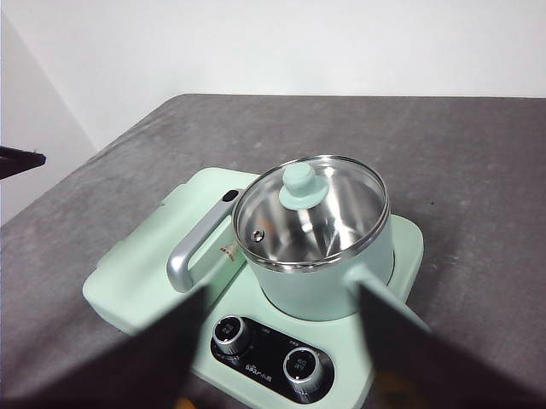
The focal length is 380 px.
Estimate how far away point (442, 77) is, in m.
0.71
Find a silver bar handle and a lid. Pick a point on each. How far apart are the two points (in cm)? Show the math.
Silver bar handle: pixel (181, 280), depth ~ 40.7 cm
Lid: pixel (313, 210), depth ~ 37.0 cm
Offset across the image ~ 15.6 cm
Depth offset = 40.7 - 37.0 = 3.7 cm
Straight-line distance = sqrt(offset across the image**2 + depth offset**2) = sqrt(15.6**2 + 3.7**2) = 16.0 cm
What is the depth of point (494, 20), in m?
0.61
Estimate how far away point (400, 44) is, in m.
0.71
